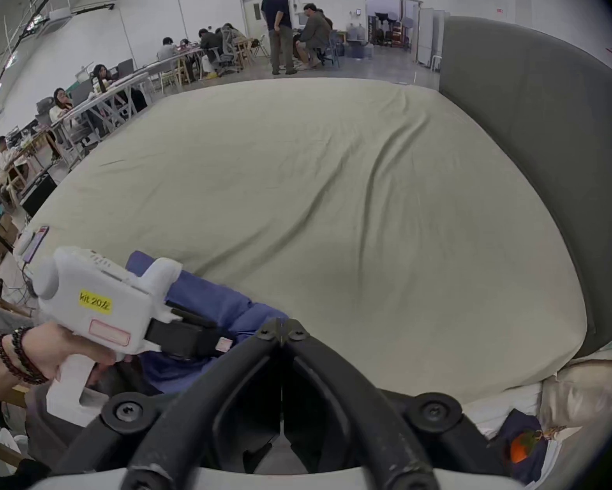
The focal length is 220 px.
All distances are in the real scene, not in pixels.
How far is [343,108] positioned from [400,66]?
531.6 centimetres

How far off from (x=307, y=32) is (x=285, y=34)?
15.70 inches

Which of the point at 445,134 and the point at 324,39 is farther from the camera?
the point at 324,39

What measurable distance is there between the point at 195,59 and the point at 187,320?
566.5cm

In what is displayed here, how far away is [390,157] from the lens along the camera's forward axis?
1.714 feet

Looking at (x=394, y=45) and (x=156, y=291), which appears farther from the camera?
(x=394, y=45)

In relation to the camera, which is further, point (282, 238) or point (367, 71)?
point (367, 71)

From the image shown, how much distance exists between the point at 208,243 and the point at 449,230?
1.524 feet

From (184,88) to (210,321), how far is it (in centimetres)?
507.2

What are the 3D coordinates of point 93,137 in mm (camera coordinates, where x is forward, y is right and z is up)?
(1659, -2655, 1309)

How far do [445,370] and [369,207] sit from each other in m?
0.316

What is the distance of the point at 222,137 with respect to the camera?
0.632 m

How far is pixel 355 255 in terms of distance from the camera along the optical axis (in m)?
0.361

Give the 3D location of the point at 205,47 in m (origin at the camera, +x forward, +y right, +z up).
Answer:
(2.818, -1.871, 3.847)

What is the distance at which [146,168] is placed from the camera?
1.826 ft

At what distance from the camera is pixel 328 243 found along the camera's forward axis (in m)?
0.377

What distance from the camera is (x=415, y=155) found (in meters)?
0.532

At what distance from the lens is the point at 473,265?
33.6 centimetres

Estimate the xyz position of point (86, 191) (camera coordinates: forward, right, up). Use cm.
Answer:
(51.5, -79.3, 17.4)

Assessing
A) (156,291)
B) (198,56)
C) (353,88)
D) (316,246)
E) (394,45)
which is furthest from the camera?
(394,45)

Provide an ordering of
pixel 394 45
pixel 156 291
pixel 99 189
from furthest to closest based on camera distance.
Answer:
pixel 394 45, pixel 99 189, pixel 156 291

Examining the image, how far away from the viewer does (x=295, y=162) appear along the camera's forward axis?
51.9 cm

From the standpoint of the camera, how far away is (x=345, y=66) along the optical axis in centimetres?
359.0
